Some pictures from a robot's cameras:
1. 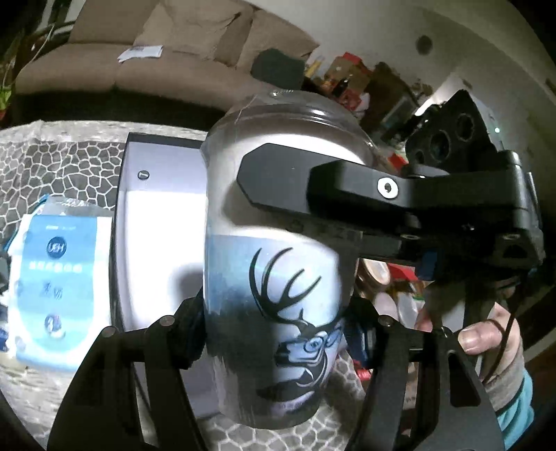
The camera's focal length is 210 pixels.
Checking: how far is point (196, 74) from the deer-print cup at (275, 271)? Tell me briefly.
My estimate is 1.084m.
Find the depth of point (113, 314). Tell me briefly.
Close to 0.136m.
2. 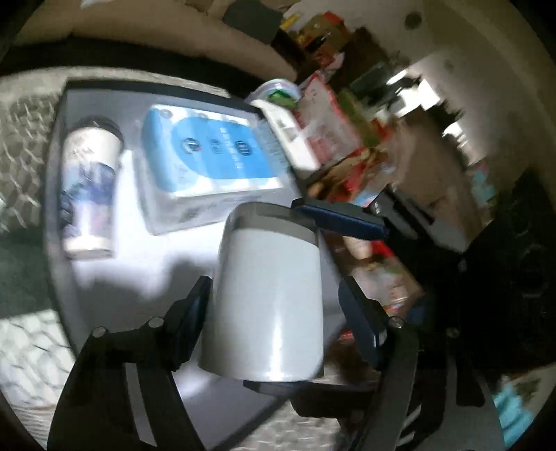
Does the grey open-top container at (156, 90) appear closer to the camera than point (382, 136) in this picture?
Yes
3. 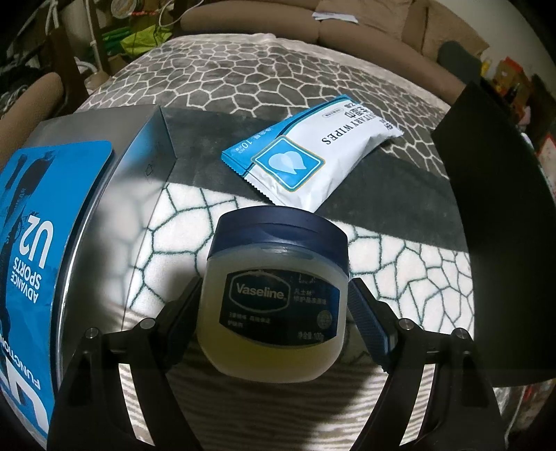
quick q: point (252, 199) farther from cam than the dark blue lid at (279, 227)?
Yes
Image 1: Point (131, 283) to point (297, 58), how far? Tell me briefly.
The distance is about 1.666m.
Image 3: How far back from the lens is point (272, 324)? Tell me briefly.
Around 0.072m.
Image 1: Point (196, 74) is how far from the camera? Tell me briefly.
Estimated at 0.783m.
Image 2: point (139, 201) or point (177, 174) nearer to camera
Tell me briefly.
point (177, 174)
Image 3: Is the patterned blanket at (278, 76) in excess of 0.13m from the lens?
Yes
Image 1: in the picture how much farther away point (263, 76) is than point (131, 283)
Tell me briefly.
My estimate is 0.973m.
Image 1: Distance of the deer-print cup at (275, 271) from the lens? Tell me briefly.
Maybe 0.075m.
